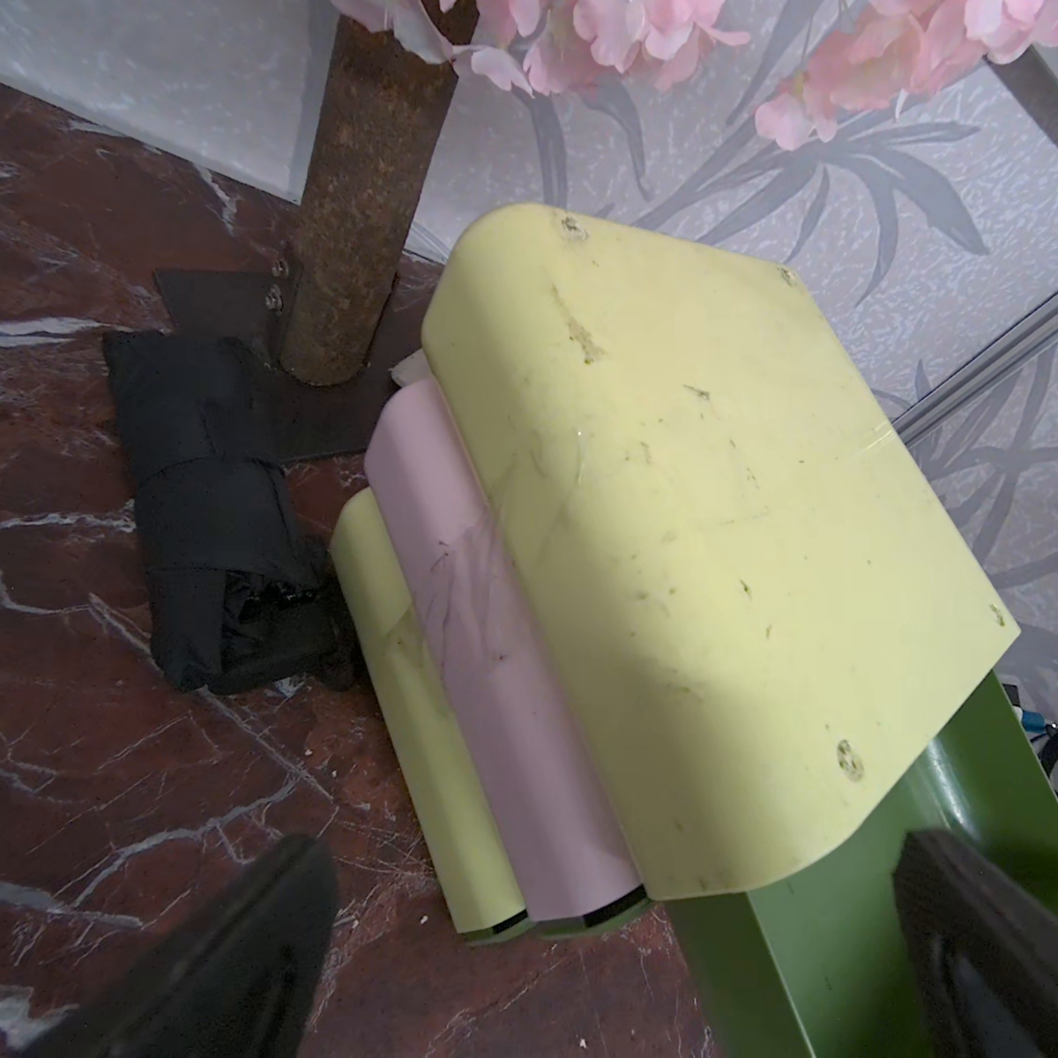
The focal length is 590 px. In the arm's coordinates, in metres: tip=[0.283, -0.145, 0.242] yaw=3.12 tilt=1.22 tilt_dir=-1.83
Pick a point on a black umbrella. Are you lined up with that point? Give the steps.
Black umbrella: pixel (219, 532)
Where the gripper would land if lowered straight down: (315, 970)
Gap right in the image ≈ -0.094 m
Gap up in the image ≈ 0.143 m
Image right, in the arm's axes = (cos(yaw), sin(yaw)) = (cos(3.12), sin(3.12)) = (-1.000, 0.022)
Image up, in the arm's axes = (-sin(yaw), cos(yaw)) = (-0.022, -1.000)
Move = gap right × image right + gap up × image up = -0.094 × (-1.000, 0.022) + 0.143 × (-0.022, -1.000) = (0.091, -0.145) m
Goal = tip + move = (0.283, -0.145) + (0.091, -0.145) = (0.374, -0.290) m
Distance to move = √(0.091² + (-0.145)²) = 0.171 m
Lined up (within 0.02 m)? 0.171 ≥ 0.02, so no
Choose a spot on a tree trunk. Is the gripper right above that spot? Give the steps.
Tree trunk: pixel (358, 201)
Where the gripper would land if lowered straight down: (315, 970)
Gap right in the image ≈ -0.092 m, after correcting for the viewing angle (in raw pixels, the point is right of the landing spot)
Gap up in the image ≈ 0.281 m
Image right, in the arm's axes = (cos(yaw), sin(yaw)) = (cos(3.12), sin(3.12)) = (-1.000, 0.022)
Image up, in the arm's axes = (-sin(yaw), cos(yaw)) = (-0.022, -1.000)
Move = gap right × image right + gap up × image up = -0.092 × (-1.000, 0.022) + 0.281 × (-0.022, -1.000) = (0.086, -0.283) m
Goal = tip + move = (0.283, -0.145) + (0.086, -0.283) = (0.369, -0.428) m
Distance to move = √(0.086² + (-0.283)²) = 0.296 m
Lined up (within 0.02 m)? 0.296 ≥ 0.02, so no
